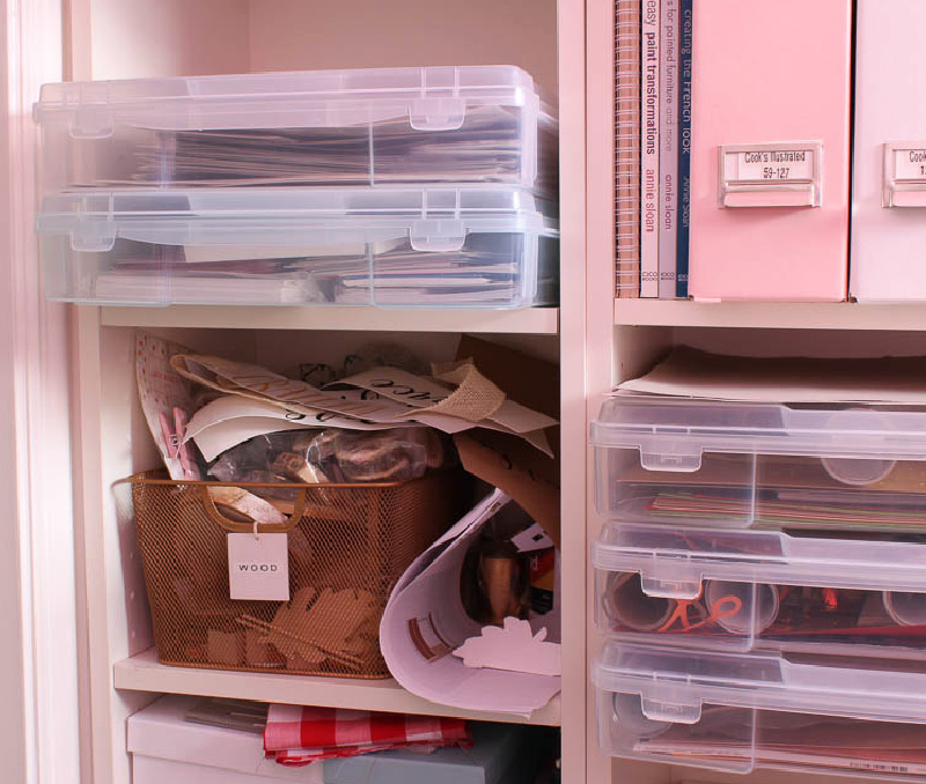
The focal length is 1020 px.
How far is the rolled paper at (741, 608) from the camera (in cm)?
79.2
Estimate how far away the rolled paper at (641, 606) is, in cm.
81.9
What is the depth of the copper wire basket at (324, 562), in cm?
95.9
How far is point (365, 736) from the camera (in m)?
0.943
